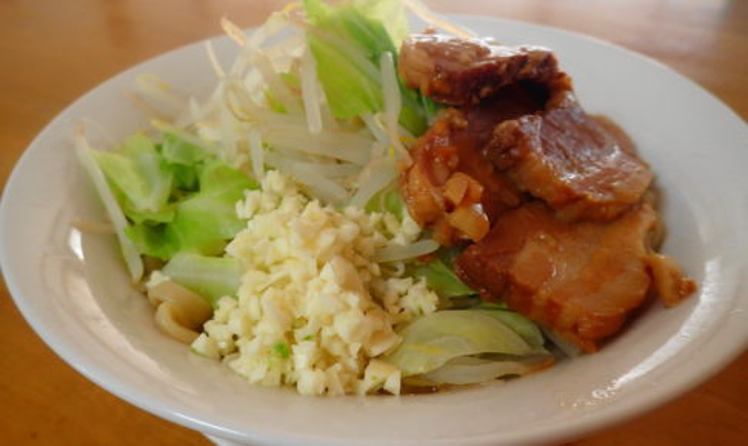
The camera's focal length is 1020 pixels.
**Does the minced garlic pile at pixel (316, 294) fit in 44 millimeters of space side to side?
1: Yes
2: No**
2: No

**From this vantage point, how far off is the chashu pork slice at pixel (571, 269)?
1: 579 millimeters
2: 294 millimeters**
2: 294 millimeters

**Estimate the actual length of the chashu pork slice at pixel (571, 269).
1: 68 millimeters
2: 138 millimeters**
1: 68 millimeters

